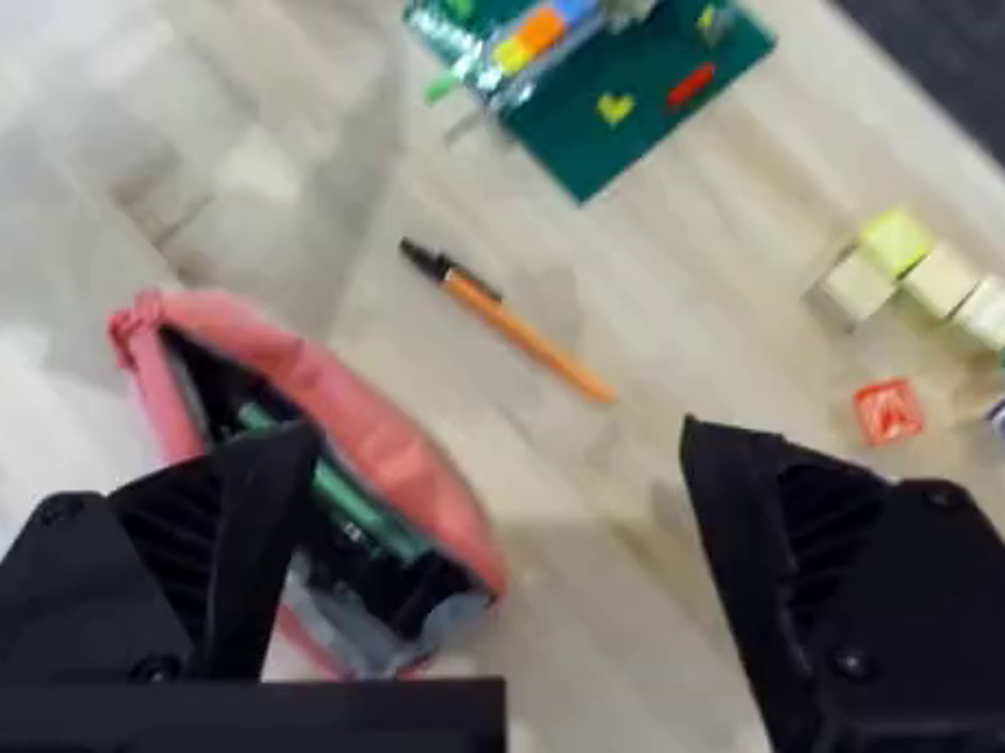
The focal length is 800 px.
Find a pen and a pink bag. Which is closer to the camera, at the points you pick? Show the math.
Pen: at (467, 287), depth: about 44.4 cm
Pink bag: at (213, 364), depth: about 38.9 cm
Comparison: 38.9 < 44.4
Answer: pink bag
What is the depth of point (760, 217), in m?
0.462
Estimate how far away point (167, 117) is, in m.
0.469
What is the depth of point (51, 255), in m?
0.454
